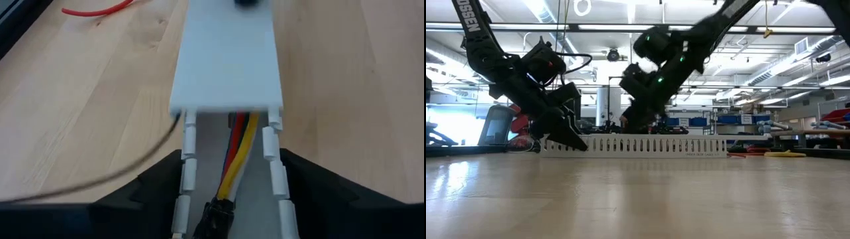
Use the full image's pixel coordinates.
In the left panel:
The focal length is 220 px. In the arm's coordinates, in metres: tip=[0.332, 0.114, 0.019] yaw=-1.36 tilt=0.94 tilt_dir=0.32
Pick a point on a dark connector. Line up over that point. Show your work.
Dark connector: pixel (215, 216)
Spot straight below the gripper: (233, 158)
Offset right in the picture ≈ -0.008 m
Offset up in the picture ≈ -0.028 m
Picture right, in the arm's axes = (cos(yaw), sin(yaw)) = (cos(-1.36), sin(-1.36)) = (0.209, -0.978)
Picture up, in the arm's axes = (-sin(yaw), cos(yaw)) = (0.978, 0.209)
Move = offset right * picture right + offset up * picture up = -0.008 * (0.209, -0.978) + (-0.028) * (0.978, 0.209) = (-0.029, 0.002) m
Target = tip + move = (0.332, 0.114) + (-0.029, 0.002) = (0.303, 0.116) m
Length of the move = sqrt((-0.029)^2 + 0.002^2) = 0.029 m
Lined up already (within 0.02 m)? 0.029 >= 0.02, so no
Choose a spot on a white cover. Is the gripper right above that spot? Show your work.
White cover: pixel (225, 54)
Spot straight below the gripper: (233, 158)
Offset right in the picture ≈ 0.000 m
Offset up in the picture ≈ 0.044 m
Picture right, in the arm's axes = (cos(yaw), sin(yaw)) = (cos(-1.36), sin(-1.36)) = (0.209, -0.978)
Picture up, in the arm's axes = (-sin(yaw), cos(yaw)) = (0.978, 0.209)
Move = offset right * picture right + offset up * picture up = 0.000 * (0.209, -0.978) + 0.044 * (0.978, 0.209) = (0.043, 0.009) m
Target = tip + move = (0.332, 0.114) + (0.043, 0.009) = (0.375, 0.123) m
Length of the move = sqrt(0.043^2 + 0.009^2) = 0.044 m
Lined up (within 0.02 m)? 0.044 >= 0.02, so no
